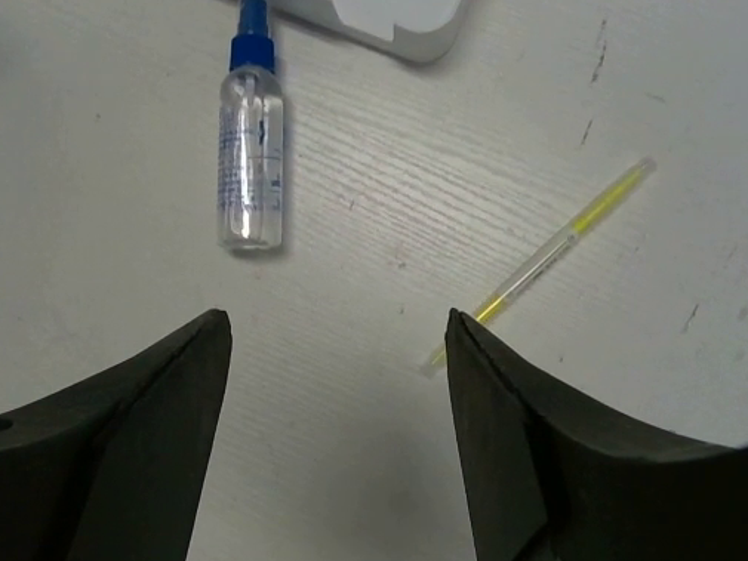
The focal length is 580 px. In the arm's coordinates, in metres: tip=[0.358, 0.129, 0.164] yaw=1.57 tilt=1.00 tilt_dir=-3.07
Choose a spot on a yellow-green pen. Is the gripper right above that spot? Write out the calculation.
Yellow-green pen: at (554, 252)
Spot straight below the gripper: (382, 325)
Error right in the image ≈ 0.086 m
Error up in the image ≈ 0.037 m
Image right, in the arm's axes = (cos(yaw), sin(yaw)) = (cos(1.57), sin(1.57)) = (0.001, 1.000)
Image up, in the arm's axes = (-sin(yaw), cos(yaw)) = (-1.000, 0.001)
Move = error right · image right + error up · image up = 0.086 · (0.001, 1.000) + 0.037 · (-1.000, 0.001) = (-0.037, 0.086) m
Target = tip + move = (0.358, 0.129) + (-0.037, 0.086) = (0.321, 0.215) m
Length of the move = √((-0.037)² + 0.086²) = 0.094 m
Lined up (within 0.02 m)? 0.094 ≥ 0.02, so no
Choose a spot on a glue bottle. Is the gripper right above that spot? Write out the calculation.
Glue bottle: at (252, 170)
Spot straight below the gripper: (382, 325)
Error right in the image ≈ -0.061 m
Error up in the image ≈ 0.074 m
Image right, in the arm's axes = (cos(yaw), sin(yaw)) = (cos(1.57), sin(1.57)) = (0.001, 1.000)
Image up, in the arm's axes = (-sin(yaw), cos(yaw)) = (-1.000, 0.001)
Move = error right · image right + error up · image up = -0.061 · (0.001, 1.000) + 0.074 · (-1.000, 0.001) = (-0.074, -0.061) m
Target = tip + move = (0.358, 0.129) + (-0.074, -0.061) = (0.284, 0.068) m
Length of the move = √((-0.074)² + (-0.061)²) = 0.096 m
Lined up (within 0.02 m)? 0.096 ≥ 0.02, so no
